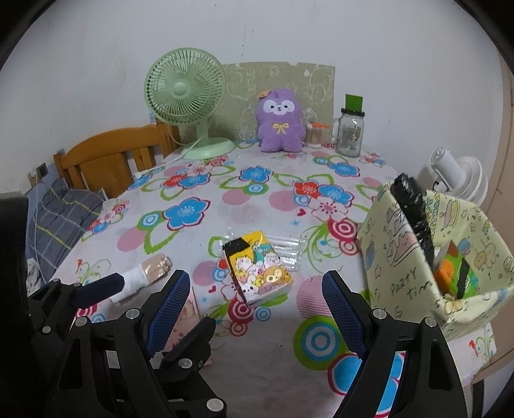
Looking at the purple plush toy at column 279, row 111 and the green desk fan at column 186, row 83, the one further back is the purple plush toy.
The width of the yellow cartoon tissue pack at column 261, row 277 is 5.2 cm.
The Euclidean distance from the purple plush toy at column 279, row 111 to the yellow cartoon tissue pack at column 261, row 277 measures 48.5 cm.
